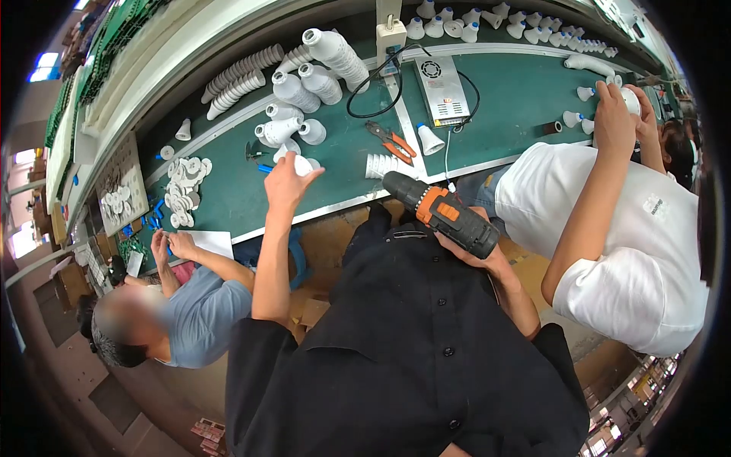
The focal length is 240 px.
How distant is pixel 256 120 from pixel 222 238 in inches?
17.17

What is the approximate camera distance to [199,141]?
68.9cm

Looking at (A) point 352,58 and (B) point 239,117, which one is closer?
(A) point 352,58

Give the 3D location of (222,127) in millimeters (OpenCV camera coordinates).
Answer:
(-495, -358, 672)

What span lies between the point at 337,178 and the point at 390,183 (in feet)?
1.17

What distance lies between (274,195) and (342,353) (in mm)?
350

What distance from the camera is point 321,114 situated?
2.131 feet

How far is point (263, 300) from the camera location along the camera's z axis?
402mm

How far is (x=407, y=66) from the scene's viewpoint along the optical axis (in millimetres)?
578

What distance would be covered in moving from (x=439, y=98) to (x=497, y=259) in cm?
47.5

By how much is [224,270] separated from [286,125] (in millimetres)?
514

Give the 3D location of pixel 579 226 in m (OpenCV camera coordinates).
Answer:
(0.335, -0.002, 0.240)

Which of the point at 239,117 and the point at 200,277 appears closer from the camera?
the point at 239,117

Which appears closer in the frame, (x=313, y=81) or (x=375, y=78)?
(x=313, y=81)

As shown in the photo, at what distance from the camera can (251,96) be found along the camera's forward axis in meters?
0.63

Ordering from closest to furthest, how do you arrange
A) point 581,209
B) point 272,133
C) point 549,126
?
1. point 581,209
2. point 272,133
3. point 549,126

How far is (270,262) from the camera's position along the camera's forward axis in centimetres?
42.7

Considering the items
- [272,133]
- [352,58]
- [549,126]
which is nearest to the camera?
[352,58]

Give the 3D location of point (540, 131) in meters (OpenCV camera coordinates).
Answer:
(0.648, -0.349, 0.603)

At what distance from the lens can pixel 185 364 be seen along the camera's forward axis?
46.4 cm

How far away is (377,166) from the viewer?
59.8 cm

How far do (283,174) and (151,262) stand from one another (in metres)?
1.10

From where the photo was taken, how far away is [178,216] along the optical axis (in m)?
0.75
